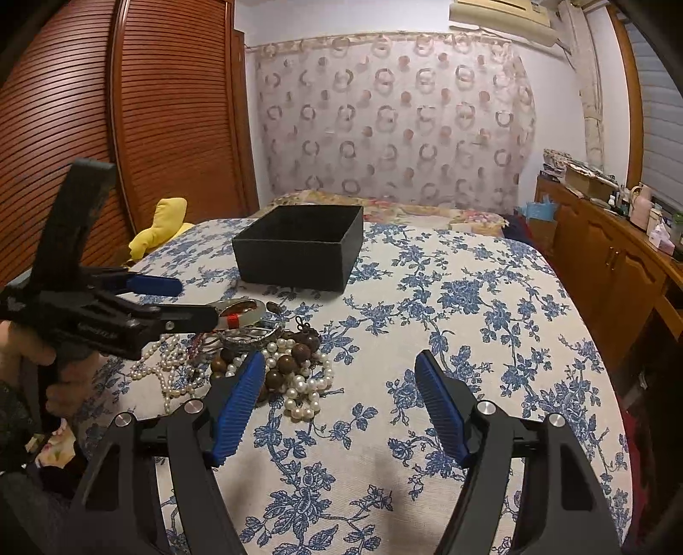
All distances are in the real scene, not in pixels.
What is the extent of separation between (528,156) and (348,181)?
61.92 inches

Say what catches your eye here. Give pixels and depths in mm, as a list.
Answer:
- yellow cushion (160, 226): 610 mm

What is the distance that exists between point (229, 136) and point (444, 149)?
61.40 inches

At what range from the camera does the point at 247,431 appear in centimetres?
15.1

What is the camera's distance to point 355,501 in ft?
0.365

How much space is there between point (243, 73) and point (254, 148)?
749 millimetres

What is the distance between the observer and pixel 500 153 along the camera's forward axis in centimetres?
157.8

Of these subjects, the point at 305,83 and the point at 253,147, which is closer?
the point at 305,83

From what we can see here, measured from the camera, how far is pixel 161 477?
109 millimetres

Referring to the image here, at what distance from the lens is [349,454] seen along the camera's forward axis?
13.8cm

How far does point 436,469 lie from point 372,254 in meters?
0.275

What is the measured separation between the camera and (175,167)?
34.24 inches

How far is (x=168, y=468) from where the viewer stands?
0.117m

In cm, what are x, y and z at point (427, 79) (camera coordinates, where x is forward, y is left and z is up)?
(145.7, -66.7, 159.9)

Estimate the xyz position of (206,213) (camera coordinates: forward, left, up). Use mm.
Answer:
(1126, 649, 362)

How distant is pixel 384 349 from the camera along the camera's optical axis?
211 mm

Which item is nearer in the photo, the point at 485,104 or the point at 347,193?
the point at 485,104

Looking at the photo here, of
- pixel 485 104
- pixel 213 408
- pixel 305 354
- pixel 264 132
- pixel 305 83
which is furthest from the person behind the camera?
pixel 264 132
